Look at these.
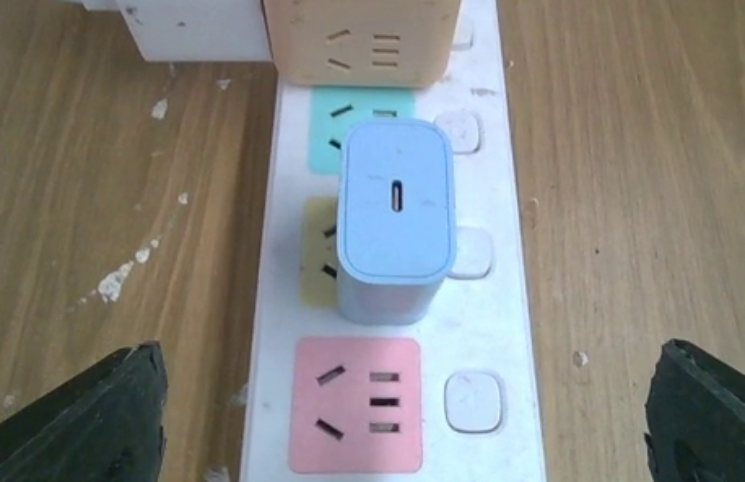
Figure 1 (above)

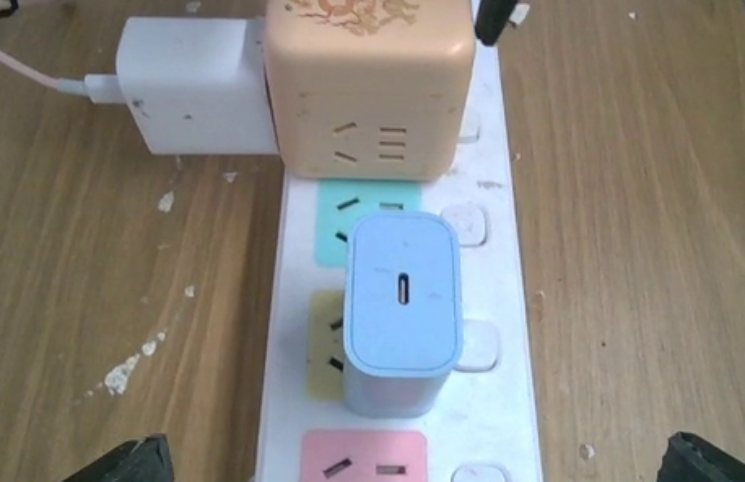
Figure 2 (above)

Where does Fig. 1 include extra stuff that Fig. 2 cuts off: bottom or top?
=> bottom
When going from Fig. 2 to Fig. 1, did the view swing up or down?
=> down
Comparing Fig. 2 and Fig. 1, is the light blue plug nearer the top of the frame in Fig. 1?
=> yes
